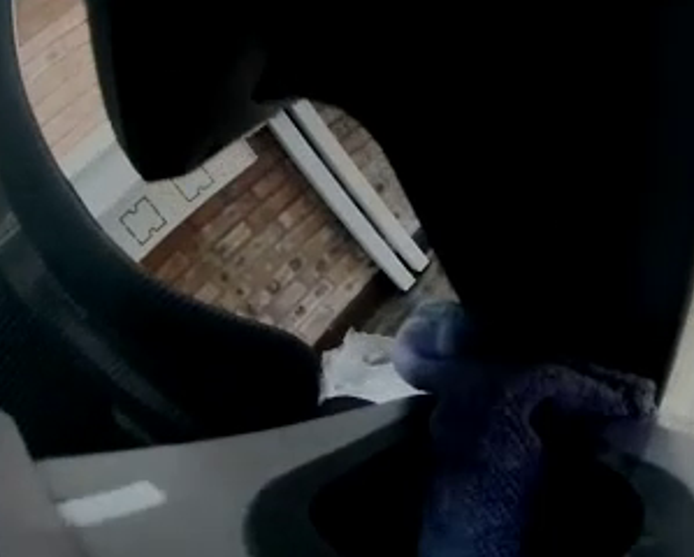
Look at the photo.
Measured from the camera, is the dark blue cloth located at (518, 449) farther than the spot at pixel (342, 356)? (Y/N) N
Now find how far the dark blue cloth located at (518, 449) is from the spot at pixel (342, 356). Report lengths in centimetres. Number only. 76.2
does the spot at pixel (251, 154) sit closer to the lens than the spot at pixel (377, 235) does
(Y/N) Y
